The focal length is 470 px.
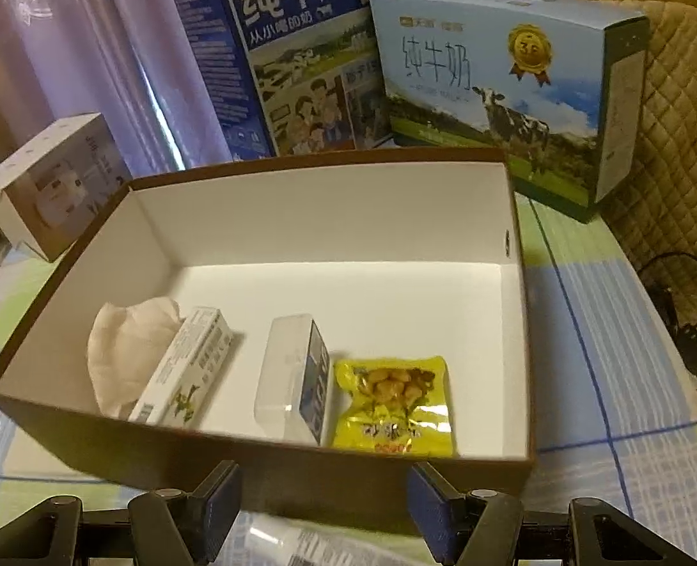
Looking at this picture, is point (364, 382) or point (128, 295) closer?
point (364, 382)

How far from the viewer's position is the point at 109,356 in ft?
1.12

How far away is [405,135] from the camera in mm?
583

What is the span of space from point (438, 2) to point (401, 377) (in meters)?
0.36

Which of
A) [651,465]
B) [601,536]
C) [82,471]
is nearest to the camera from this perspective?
[601,536]

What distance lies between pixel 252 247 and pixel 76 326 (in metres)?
0.18

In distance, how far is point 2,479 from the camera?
332 mm

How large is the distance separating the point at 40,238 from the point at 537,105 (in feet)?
1.99

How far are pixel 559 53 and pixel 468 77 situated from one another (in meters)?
0.11

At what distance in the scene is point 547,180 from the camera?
17.69 inches

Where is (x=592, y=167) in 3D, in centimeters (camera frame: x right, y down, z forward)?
(22.5, -11.4, 39.7)

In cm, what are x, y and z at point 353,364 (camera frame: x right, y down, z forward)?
(0.4, 5.9, 34.5)

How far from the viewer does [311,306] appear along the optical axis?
417 mm

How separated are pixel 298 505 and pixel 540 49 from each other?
0.41 m

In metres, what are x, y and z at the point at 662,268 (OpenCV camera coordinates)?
(0.512, -0.043, 0.664)

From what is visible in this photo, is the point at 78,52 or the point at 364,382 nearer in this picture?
the point at 364,382

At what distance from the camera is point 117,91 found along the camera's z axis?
1.34 meters

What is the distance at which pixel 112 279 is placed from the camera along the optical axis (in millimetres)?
400

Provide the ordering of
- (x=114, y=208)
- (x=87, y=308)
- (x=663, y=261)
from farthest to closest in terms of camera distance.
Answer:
(x=663, y=261) > (x=114, y=208) > (x=87, y=308)

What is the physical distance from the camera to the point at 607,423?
0.957 ft

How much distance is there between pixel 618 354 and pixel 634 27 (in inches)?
11.73

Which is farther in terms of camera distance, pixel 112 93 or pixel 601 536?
pixel 112 93

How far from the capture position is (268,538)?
24.9 cm
